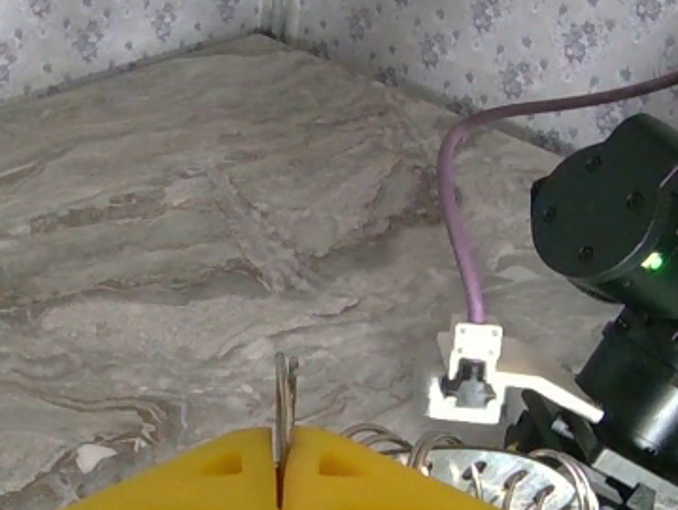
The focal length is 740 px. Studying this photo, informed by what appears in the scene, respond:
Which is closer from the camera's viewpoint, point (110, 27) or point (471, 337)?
point (471, 337)

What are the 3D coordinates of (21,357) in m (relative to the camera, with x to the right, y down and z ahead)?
(-0.205, 0.067, 0.466)

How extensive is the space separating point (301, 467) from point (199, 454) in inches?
0.47

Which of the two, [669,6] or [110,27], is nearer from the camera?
[669,6]

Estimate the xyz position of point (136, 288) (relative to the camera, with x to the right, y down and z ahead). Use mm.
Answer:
(-149, 24, 537)

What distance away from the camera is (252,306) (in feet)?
1.775

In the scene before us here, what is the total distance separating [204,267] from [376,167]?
0.235m

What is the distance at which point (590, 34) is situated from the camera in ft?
2.680

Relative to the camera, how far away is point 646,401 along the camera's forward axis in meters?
0.337

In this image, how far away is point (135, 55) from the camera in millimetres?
881

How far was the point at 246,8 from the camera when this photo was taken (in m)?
1.009

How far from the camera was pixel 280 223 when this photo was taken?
630mm

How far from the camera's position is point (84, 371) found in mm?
466

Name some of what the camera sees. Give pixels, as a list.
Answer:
- keyring (286, 393)

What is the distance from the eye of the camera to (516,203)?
71.1 centimetres

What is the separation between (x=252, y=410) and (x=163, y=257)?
16.5 cm

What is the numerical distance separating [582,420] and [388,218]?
33.7 centimetres

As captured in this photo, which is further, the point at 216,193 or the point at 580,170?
the point at 216,193
